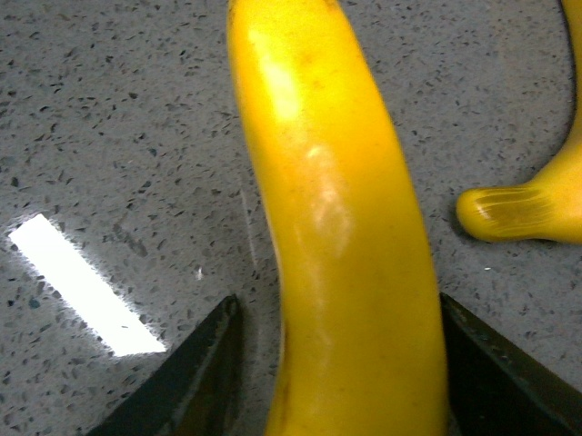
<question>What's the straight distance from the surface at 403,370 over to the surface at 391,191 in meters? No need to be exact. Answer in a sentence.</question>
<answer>The surface at 403,370 and the surface at 391,191 sit about 0.04 meters from each other.</answer>
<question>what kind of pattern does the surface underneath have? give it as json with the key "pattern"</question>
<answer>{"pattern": "speckled"}</answer>
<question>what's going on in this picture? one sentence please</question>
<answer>a close-up of a yellow banana-shaped object between two dark gripper fingers over a grey speckled surface, with part of another yellow object at the right edge.</answer>
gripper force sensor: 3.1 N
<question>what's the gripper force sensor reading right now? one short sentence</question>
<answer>the gripper force sensor reads 3.1 N.</answer>
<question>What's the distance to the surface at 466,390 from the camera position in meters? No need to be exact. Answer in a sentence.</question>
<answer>Relative to the camera, the surface at 466,390 sits at a depth of 0.08 meters.</answer>
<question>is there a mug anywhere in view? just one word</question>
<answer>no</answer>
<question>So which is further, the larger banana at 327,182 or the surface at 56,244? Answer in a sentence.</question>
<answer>When the larger banana at 327,182 and the surface at 56,244 are compared by camera distance, the farther is the surface at 56,244.</answer>
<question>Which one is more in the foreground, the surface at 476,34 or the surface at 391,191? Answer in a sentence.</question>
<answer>Comparing the surface at 476,34 with the surface at 391,191, the nearer to the camera is the surface at 391,191.</answer>
